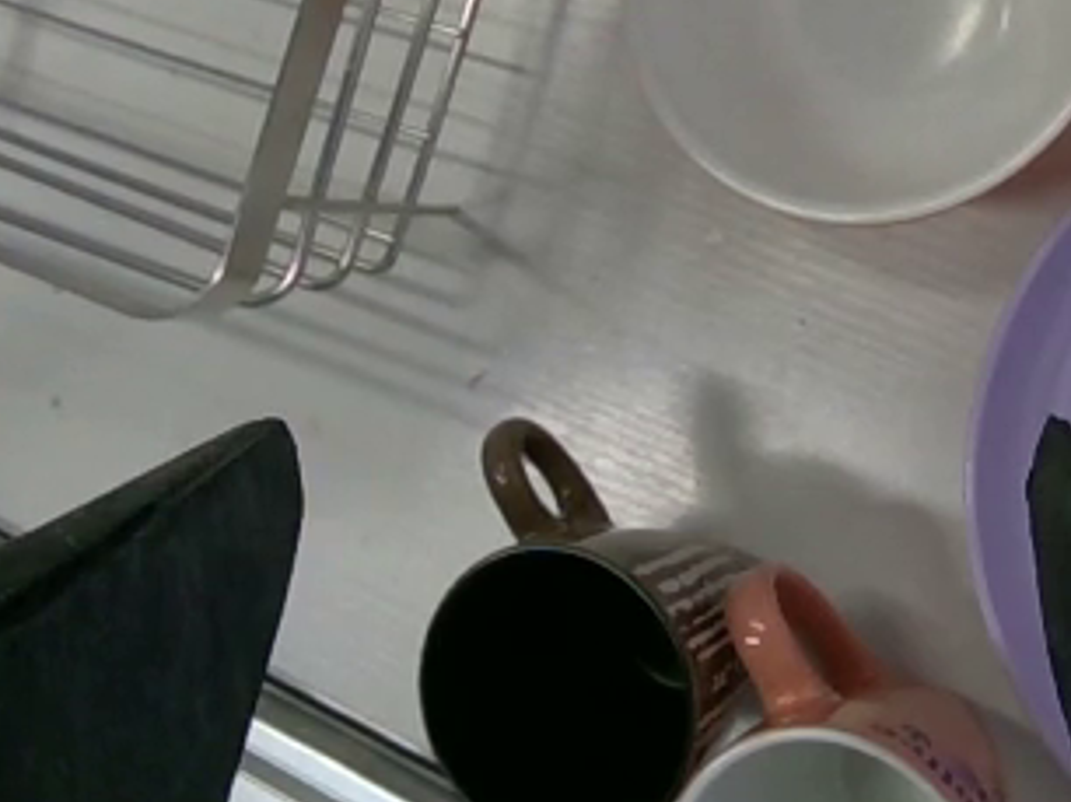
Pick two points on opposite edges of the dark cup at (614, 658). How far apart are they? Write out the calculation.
Real size: about 6.9 cm
Endpoints: (439, 606), (734, 694)
Apparent size = sqrt((734 - 439)^2 + (694 - 606)^2) = 308 px
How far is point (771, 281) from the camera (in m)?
0.37
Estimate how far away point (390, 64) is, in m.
0.42
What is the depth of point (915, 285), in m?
0.36
